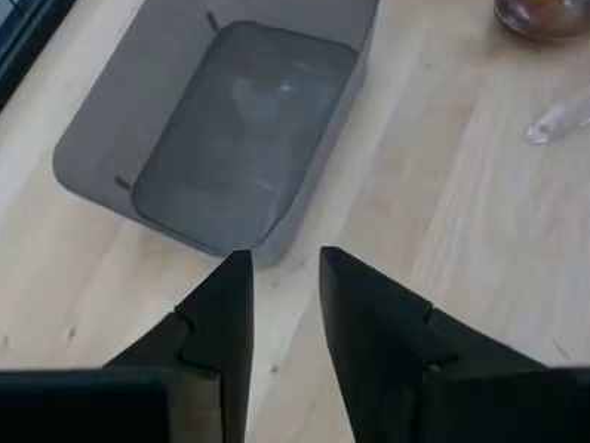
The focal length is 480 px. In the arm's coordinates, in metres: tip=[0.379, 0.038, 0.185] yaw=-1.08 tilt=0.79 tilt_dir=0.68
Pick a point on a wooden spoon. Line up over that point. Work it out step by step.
Wooden spoon: pixel (553, 5)
Where the gripper would land: (317, 344)
Offset right in the image ≈ 0.168 m
Offset up in the image ≈ 0.202 m
Image right, in the arm's axes = (cos(yaw), sin(yaw)) = (cos(-1.08), sin(-1.08)) = (0.471, -0.882)
Image up, in the arm's axes = (-sin(yaw), cos(yaw)) = (0.882, 0.471)
Move = offset right × image right + offset up × image up = 0.168 × (0.471, -0.882) + 0.202 × (0.882, 0.471) = (0.257, -0.053) m
New position = tip + move = (0.379, 0.038) + (0.257, -0.053) = (0.636, -0.015) m
Distance to move = √(0.257² + (-0.053)²) = 0.262 m
Already lined up (within 0.02 m)? 0.262 ≥ 0.02, so no
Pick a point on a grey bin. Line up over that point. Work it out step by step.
Grey bin: pixel (197, 141)
Where the gripper would land: (317, 344)
Offset right in the image ≈ -0.076 m
Offset up in the image ≈ 0.143 m
Image right, in the arm's axes = (cos(yaw), sin(yaw)) = (cos(-1.08), sin(-1.08)) = (0.471, -0.882)
Image up, in the arm's axes = (-sin(yaw), cos(yaw)) = (0.882, 0.471)
Move = offset right × image right + offset up × image up = -0.076 × (0.471, -0.882) + 0.143 × (0.882, 0.471) = (0.090, 0.134) m
New position = tip + move = (0.379, 0.038) + (0.090, 0.134) = (0.469, 0.172) m
Distance to move = √(0.090² + 0.134²) = 0.161 m
Already lined up (within 0.02 m)? 0.161 ≥ 0.02, so no
